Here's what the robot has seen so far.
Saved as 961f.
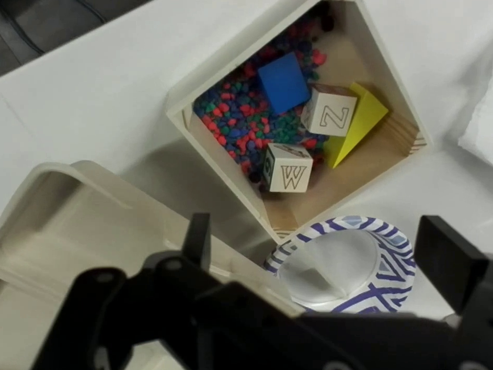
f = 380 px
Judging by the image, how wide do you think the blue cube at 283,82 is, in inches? Around 1.2 inches across.
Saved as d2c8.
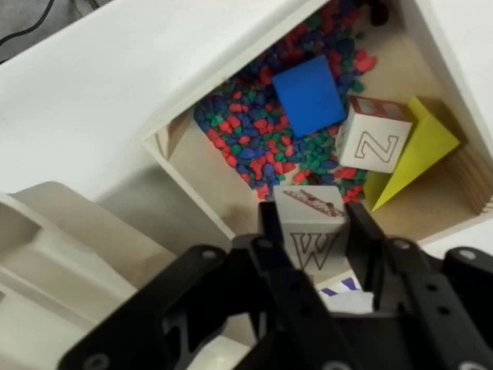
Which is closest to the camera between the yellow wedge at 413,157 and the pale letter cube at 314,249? The pale letter cube, by the look of it.
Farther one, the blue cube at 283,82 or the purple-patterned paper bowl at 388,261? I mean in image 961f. I think the purple-patterned paper bowl.
